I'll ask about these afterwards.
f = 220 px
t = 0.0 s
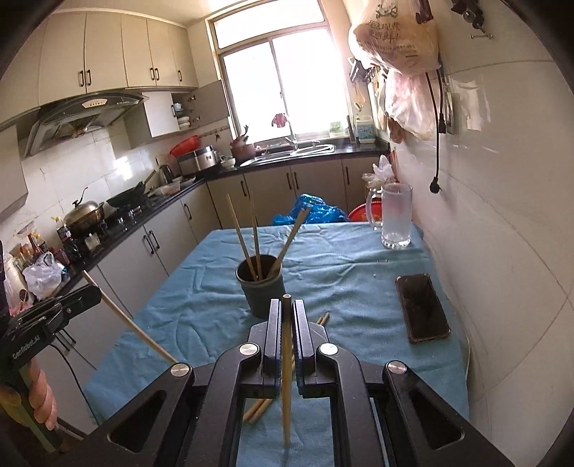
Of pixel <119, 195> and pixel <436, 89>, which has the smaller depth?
pixel <436, 89>
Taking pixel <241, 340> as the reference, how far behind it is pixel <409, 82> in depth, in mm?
Just about 83 mm.
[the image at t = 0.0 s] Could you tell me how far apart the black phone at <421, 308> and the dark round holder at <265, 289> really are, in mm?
roughly 290 mm
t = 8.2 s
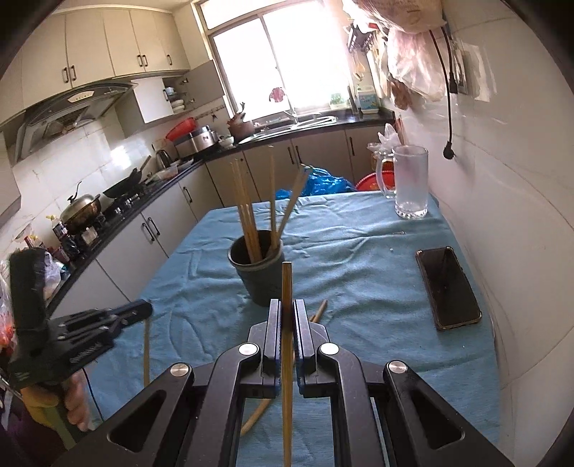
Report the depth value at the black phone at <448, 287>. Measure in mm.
It's 267 mm away.
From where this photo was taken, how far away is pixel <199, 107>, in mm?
Pixel <199, 107> sits about 1776 mm away.
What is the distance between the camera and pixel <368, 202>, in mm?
Approximately 529 mm.
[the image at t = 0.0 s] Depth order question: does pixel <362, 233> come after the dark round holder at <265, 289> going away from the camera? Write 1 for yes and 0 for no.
1
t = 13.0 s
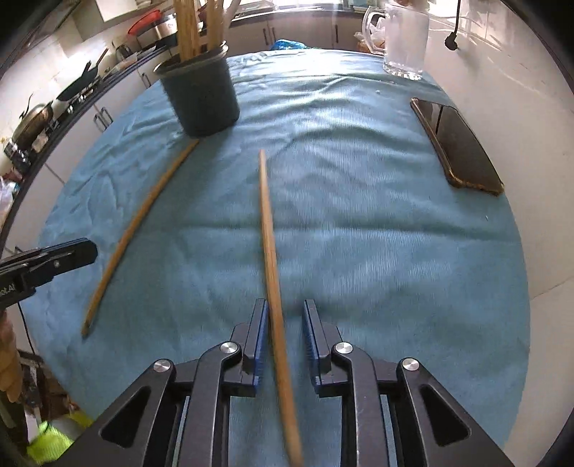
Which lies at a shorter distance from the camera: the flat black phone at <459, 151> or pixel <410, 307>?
I'd say pixel <410, 307>.
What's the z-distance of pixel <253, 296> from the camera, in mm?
137 mm, roughly.
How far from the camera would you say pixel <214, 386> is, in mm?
It's roughly 58 mm from the lens.
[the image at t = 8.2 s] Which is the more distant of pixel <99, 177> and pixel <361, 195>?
It would be pixel <99, 177>.
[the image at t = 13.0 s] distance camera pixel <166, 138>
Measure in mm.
Somewhere near 239 mm.
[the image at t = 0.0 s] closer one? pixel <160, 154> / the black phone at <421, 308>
The black phone at <421, 308> is closer to the camera.
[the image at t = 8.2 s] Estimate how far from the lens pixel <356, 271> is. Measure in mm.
The depth is 363 mm.
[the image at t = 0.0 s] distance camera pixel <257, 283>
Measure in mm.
Estimated at 355 mm.
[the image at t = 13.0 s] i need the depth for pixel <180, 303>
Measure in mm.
I'd estimate 140 mm.
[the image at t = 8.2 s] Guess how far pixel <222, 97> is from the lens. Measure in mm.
Around 1691 mm.
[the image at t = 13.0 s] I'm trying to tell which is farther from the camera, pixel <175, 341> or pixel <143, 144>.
Pixel <143, 144> is more distant.
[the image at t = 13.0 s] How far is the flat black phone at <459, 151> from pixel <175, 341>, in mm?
The distance is about 316 mm.
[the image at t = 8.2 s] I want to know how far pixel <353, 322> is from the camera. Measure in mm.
Somewhere near 291 mm.
